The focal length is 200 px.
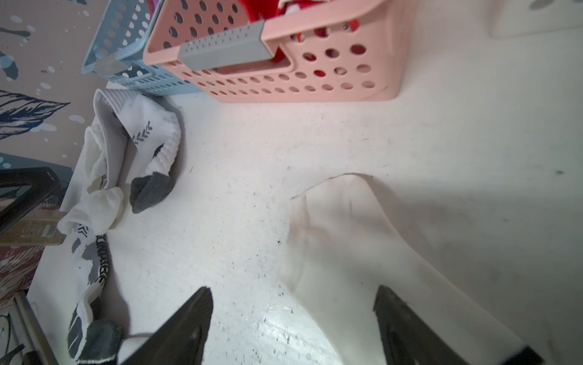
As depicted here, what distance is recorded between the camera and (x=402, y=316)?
0.237 ft

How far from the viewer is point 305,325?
14.1cm

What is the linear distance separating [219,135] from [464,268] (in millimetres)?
236

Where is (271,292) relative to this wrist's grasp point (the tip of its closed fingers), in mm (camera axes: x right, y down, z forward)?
(-17, 30, 64)

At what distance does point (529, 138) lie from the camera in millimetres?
109

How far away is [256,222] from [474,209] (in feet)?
0.497

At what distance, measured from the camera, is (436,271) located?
11.5 centimetres

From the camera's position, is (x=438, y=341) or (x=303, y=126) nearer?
(x=438, y=341)

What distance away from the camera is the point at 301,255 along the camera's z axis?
155 millimetres

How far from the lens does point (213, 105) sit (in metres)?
0.257

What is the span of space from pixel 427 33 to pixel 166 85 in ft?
0.979

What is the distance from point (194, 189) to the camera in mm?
236

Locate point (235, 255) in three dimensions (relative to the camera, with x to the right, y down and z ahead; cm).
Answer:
(-5.2, 6.3, 18.5)

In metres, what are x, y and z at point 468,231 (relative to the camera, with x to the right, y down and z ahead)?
(0.097, 0.026, 0.112)

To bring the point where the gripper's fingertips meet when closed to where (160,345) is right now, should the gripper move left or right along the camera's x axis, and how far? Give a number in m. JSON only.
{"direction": "left", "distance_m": 0.042}

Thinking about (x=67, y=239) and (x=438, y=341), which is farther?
(x=67, y=239)

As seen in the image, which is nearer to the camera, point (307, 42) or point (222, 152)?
point (307, 42)

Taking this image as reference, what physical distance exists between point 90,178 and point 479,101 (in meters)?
0.490

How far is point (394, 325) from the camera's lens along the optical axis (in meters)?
0.076

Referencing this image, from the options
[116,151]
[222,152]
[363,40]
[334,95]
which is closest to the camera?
[363,40]

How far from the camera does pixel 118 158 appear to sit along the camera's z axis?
323 mm

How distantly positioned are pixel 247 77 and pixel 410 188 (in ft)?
0.475

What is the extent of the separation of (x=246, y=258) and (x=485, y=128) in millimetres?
188

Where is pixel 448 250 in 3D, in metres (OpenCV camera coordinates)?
(0.088, 0.036, 0.114)

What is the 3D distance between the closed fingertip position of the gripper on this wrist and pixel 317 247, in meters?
0.059

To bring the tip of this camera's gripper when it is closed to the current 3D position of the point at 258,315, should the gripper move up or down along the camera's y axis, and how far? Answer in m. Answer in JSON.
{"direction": "down", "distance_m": 0.048}

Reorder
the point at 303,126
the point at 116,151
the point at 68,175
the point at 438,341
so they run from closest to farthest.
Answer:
the point at 438,341 < the point at 303,126 < the point at 116,151 < the point at 68,175
